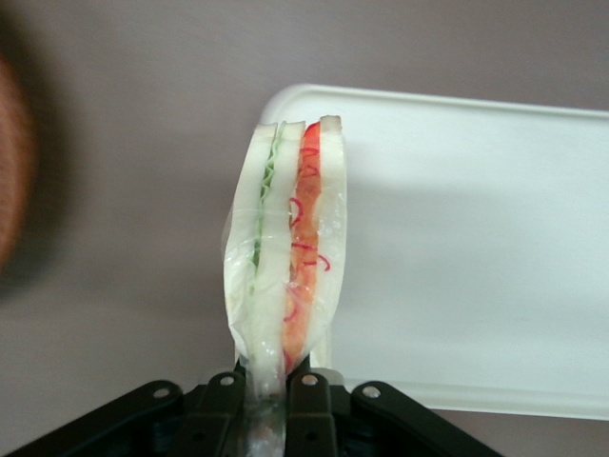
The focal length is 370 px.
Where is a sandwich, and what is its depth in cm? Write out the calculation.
Location: (285, 248)
Endpoints: (224, 286), (341, 286)
Span in the image = 341 - 224 = 117 px
Physical span ≈ 4.3 cm
Distance = focal length * physical span / span in the image = 370 * 4.3 / 117 = 13.6 cm
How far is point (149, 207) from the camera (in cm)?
29.2
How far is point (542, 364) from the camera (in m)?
0.334
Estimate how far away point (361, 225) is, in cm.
29.6
